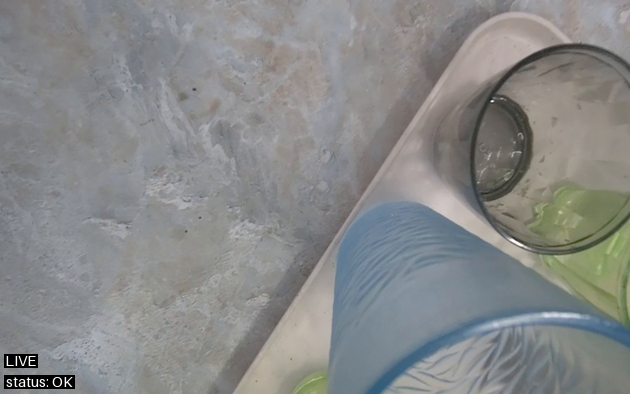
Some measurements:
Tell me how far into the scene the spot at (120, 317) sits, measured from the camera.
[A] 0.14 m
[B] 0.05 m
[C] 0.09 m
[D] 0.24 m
[D]
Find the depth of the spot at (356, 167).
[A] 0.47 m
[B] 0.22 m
[B]
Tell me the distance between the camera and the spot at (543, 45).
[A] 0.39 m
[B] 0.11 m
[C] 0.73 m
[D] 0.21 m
[D]
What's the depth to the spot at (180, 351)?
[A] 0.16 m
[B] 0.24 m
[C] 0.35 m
[B]
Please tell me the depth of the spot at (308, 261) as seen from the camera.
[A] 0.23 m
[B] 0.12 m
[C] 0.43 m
[A]
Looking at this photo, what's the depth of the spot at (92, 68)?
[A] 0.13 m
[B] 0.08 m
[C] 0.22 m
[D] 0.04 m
[C]
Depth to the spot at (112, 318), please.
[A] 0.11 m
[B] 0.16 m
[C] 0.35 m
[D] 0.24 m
[D]
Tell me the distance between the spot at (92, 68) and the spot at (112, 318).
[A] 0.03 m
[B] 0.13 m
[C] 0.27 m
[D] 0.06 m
[B]
